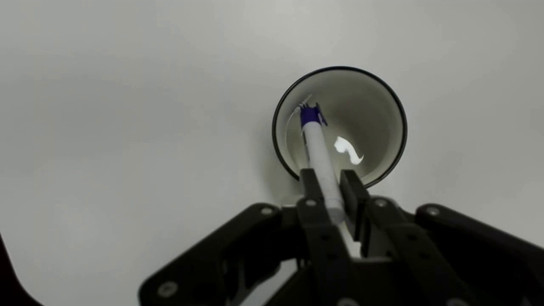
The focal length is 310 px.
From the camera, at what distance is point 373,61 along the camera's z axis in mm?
314

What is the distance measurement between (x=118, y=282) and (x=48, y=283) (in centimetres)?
7.7

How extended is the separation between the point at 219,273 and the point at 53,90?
0.375m

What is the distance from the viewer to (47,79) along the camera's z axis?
0.364 metres

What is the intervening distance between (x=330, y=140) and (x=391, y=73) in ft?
0.303

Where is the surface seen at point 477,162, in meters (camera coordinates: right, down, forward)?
(0.186, 0.008, 0.283)

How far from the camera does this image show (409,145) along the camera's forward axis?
29.5 cm

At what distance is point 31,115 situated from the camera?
35.8 centimetres

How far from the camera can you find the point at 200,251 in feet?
0.322

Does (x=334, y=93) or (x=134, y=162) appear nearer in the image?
(x=334, y=93)

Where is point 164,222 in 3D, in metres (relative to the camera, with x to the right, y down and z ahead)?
(-0.109, 0.069, 0.313)

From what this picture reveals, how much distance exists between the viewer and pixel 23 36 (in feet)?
1.254

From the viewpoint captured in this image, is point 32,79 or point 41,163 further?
point 32,79

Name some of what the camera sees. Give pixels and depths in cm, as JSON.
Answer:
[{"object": "blue marker", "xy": [318, 146], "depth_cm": 19.1}]

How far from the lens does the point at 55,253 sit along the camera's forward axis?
0.324m

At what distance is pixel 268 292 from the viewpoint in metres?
0.288

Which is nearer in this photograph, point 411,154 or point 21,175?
point 411,154

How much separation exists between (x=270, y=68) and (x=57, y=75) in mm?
251
